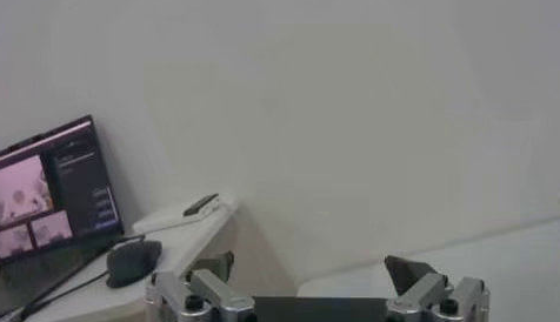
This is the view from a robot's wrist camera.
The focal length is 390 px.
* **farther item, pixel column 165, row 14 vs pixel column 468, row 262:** pixel column 165, row 14
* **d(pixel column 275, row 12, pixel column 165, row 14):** 0.214 m
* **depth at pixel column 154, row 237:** 0.696 m
